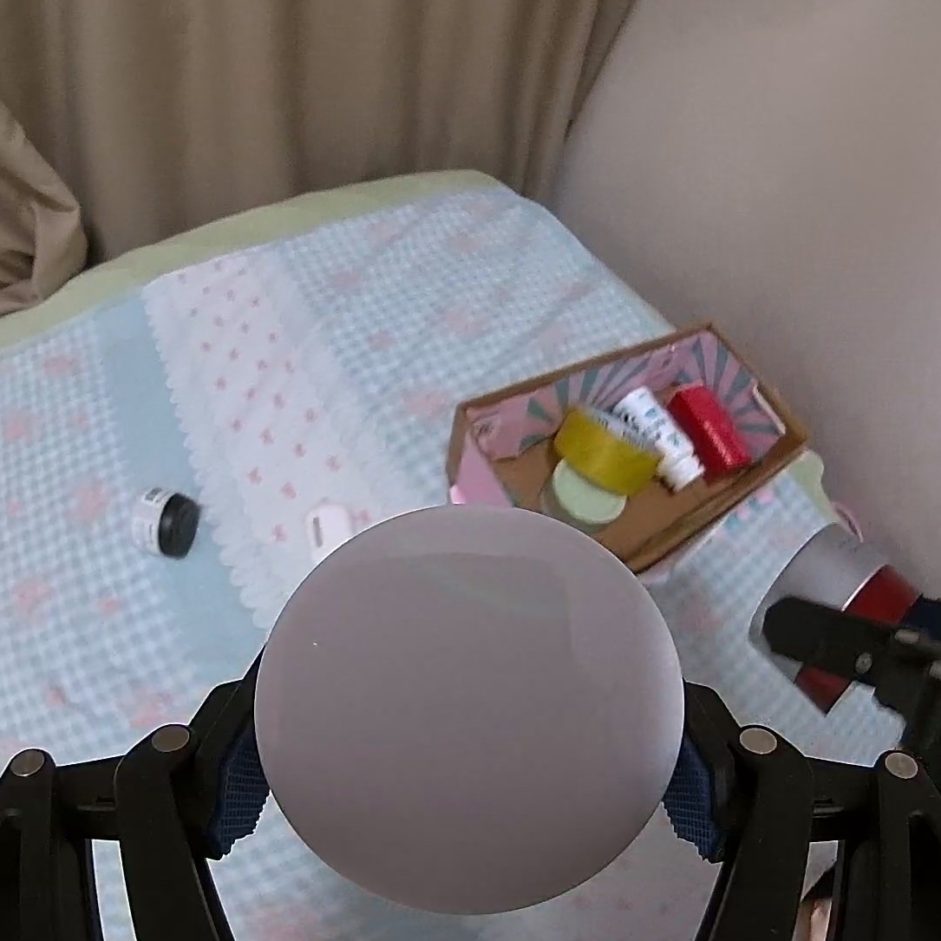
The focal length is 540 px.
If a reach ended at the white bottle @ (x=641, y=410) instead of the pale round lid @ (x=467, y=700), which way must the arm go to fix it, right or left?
left
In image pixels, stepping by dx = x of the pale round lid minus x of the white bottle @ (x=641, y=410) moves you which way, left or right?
left
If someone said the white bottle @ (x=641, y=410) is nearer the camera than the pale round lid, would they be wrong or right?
wrong
